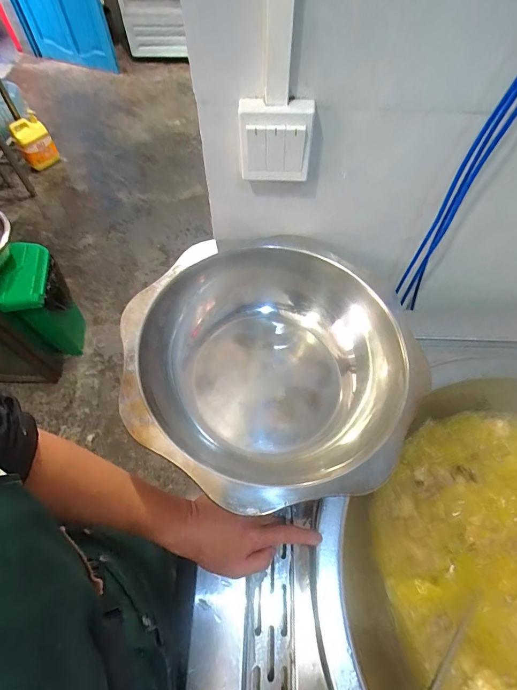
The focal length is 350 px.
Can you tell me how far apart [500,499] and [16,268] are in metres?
1.493

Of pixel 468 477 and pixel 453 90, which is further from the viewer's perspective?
pixel 468 477

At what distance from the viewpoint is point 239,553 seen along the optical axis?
0.391 m

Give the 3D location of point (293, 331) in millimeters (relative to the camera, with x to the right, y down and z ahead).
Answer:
(57, -22, 573)

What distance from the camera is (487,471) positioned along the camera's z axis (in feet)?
1.684

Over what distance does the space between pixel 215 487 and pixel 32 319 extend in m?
1.242

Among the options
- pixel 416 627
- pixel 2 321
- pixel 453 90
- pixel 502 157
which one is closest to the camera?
pixel 453 90

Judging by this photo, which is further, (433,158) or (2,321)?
(2,321)

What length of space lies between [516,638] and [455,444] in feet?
0.780

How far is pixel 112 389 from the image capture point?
151.9 cm

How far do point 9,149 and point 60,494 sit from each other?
2.498m

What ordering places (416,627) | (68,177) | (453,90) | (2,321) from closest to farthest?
1. (453,90)
2. (416,627)
3. (2,321)
4. (68,177)

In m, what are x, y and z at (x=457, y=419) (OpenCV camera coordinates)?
(0.316, 0.118, 0.552)

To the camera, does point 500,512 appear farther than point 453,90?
Yes

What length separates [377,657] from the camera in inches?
17.73

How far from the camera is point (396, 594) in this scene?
497 mm

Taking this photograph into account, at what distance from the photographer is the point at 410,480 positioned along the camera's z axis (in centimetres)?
52.9

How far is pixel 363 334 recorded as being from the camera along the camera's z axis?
461 millimetres

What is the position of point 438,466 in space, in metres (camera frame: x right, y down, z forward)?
(0.272, 0.184, 0.526)

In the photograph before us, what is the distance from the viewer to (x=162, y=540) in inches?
14.98

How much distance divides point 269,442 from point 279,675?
0.263 m

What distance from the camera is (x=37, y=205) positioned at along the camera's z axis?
2.078 metres

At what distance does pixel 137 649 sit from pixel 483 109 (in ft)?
2.088
